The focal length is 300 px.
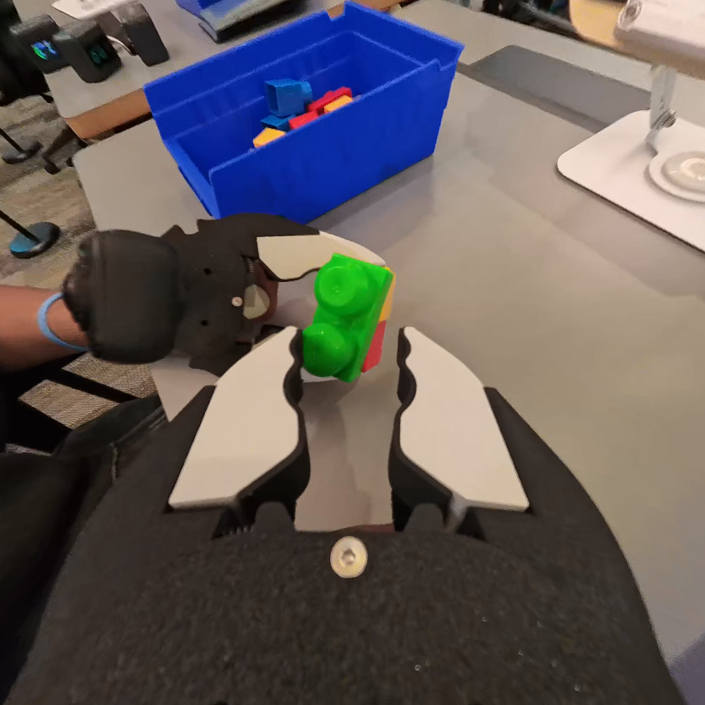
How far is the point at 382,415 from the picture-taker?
0.794 feet

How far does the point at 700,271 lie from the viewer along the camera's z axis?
26.6cm

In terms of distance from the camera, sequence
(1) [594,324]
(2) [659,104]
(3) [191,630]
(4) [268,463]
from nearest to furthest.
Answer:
(3) [191,630]
(4) [268,463]
(1) [594,324]
(2) [659,104]

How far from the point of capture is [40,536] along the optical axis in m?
0.231

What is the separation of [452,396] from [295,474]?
50 millimetres

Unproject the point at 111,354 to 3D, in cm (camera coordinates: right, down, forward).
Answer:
(-7.8, 0.1, 9.6)

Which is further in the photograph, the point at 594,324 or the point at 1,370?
the point at 1,370

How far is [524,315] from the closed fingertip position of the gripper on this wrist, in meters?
0.201

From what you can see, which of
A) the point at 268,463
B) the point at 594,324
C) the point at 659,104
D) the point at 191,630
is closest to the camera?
the point at 191,630

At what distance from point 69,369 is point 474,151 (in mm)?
1520

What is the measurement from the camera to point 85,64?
1.653ft

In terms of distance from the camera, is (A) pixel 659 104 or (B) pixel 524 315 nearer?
(B) pixel 524 315

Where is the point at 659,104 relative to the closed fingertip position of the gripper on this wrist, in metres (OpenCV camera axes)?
(0.310, -0.240, 0.155)

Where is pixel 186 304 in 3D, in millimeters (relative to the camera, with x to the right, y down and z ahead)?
(-96, -28, 172)

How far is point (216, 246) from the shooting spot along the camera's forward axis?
17.1cm

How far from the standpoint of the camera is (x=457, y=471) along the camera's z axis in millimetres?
67

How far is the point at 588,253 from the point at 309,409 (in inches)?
12.05

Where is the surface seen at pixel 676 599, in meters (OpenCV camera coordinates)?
(0.191, 0.145, 0.174)

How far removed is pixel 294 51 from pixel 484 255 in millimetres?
366

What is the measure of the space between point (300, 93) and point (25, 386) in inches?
19.17

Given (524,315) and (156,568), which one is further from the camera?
(524,315)

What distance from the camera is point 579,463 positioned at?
0.690 feet

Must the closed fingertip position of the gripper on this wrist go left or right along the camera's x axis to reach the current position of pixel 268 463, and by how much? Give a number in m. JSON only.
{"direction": "left", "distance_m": 0.019}

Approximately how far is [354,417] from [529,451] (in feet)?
0.587

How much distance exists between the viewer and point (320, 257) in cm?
19.6

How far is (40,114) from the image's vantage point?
2.242 meters

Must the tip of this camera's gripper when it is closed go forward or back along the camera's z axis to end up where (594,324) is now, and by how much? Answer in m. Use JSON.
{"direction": "forward", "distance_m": 0.112}
